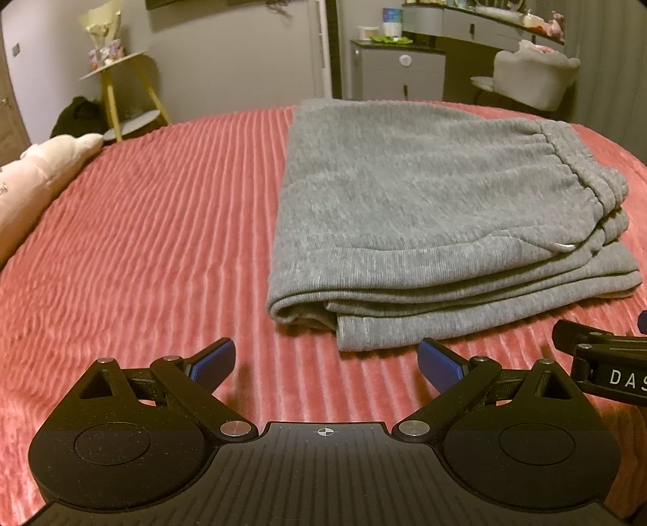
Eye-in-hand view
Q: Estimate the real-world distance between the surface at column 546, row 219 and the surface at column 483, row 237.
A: roughly 65 mm
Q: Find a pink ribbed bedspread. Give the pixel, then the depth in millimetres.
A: column 161, row 226, 242 mm
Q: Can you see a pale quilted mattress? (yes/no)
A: no
